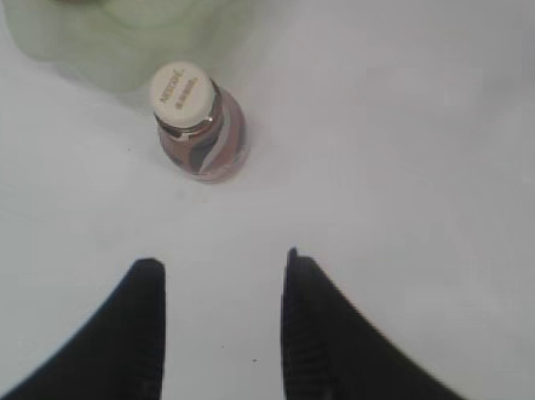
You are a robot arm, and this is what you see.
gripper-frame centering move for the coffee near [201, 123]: 0.4 in to the left and 1.1 in down.
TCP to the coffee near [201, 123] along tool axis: 7.4 in.
